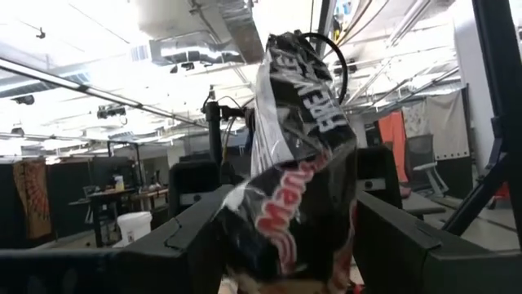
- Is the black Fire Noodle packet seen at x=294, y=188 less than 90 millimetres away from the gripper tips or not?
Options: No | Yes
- Yes
